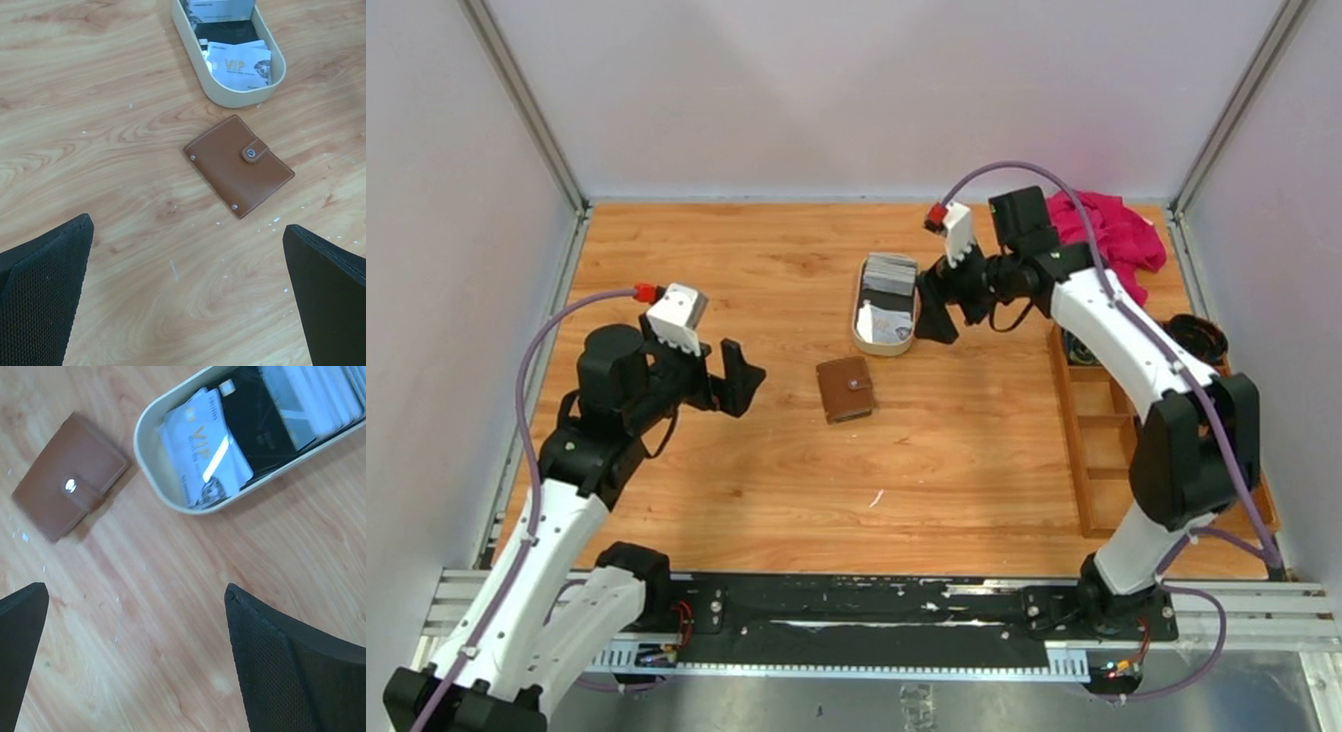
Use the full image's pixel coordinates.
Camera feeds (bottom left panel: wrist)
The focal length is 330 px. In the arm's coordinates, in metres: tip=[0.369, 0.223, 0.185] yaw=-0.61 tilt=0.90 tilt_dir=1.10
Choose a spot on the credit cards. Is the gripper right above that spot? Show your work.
Credit cards: at (252, 427)
Where the gripper would land: (169, 571)
Error right in the picture ≈ 0.070 m
Error up in the picture ≈ 0.118 m
Picture right, in the arm's axes = (cos(yaw), sin(yaw)) = (cos(-0.61), sin(-0.61)) = (0.820, -0.573)
Picture up, in the arm's axes = (-sin(yaw), cos(yaw)) = (0.573, 0.820)
Move = error right · picture right + error up · picture up = 0.070 · (0.820, -0.573) + 0.118 · (0.573, 0.820) = (0.125, 0.057) m
New position = tip + move = (0.369, 0.223) + (0.125, 0.057) = (0.494, 0.280) m
Length of the move = √(0.125² + 0.057²) = 0.137 m
Lined up (within 0.02 m)? 0.137 ≥ 0.02, so no
